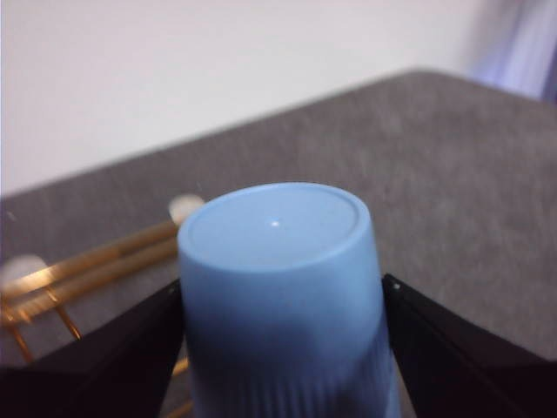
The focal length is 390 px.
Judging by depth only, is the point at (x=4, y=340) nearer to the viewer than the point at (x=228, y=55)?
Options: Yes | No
Yes

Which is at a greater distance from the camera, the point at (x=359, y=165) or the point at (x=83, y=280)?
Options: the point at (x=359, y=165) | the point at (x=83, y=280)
the point at (x=359, y=165)

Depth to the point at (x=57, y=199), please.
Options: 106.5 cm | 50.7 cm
50.7 cm

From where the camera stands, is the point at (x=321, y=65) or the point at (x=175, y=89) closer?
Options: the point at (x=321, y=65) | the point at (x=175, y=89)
the point at (x=175, y=89)

